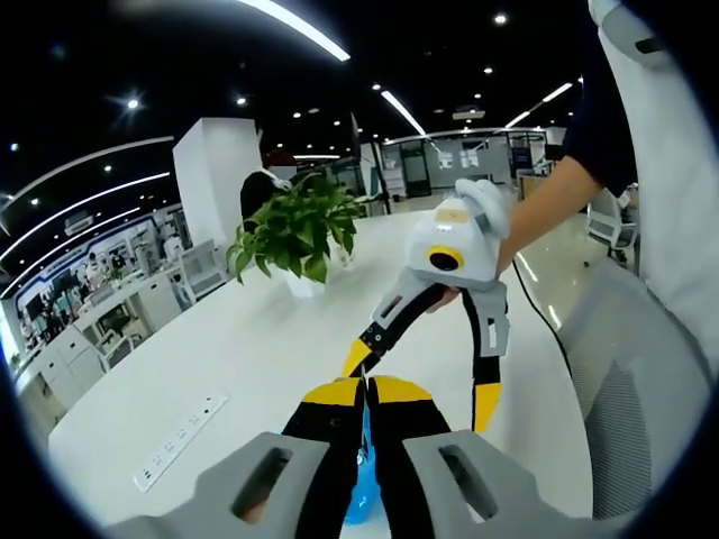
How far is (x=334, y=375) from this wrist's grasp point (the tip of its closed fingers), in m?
0.292

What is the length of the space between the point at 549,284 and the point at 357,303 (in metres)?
2.257

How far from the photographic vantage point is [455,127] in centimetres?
492.9

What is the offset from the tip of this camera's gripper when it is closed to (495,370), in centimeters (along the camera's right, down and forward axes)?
(9.8, 1.8, 3.6)

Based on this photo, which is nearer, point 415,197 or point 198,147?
point 198,147

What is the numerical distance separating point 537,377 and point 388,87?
4383 mm

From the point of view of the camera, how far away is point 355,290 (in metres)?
0.675

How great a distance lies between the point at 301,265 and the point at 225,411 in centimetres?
38.6

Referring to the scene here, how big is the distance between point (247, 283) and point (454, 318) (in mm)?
834

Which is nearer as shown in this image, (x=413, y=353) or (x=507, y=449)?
(x=507, y=449)

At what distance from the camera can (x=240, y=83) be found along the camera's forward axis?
2031mm

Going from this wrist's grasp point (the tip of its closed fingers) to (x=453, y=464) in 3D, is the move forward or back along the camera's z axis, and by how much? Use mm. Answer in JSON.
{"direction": "back", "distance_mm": 69}

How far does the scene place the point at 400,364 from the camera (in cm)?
37.2

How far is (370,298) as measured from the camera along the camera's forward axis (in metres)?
0.614

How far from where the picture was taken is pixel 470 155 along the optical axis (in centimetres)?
510.1

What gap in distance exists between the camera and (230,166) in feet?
8.834

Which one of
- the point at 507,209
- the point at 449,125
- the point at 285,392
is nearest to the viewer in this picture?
the point at 507,209

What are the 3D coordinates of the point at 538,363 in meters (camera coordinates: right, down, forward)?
(0.276, 0.147, 0.280)

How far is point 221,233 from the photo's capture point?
2.675 meters

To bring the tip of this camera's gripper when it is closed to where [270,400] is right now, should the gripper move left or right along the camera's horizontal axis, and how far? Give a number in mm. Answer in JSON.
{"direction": "left", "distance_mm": 163}

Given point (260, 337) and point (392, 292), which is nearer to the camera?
point (392, 292)

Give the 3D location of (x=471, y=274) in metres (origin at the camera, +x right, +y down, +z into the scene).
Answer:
(0.082, 0.003, 0.169)

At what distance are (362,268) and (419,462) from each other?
0.779m

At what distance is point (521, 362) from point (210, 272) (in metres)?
2.662

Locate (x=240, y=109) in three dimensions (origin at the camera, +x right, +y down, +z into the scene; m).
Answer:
(-1.869, -2.437, 2.622)

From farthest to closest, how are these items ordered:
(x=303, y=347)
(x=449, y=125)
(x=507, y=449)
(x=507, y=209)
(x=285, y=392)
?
(x=449, y=125) → (x=303, y=347) → (x=285, y=392) → (x=507, y=449) → (x=507, y=209)

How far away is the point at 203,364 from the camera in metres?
0.439
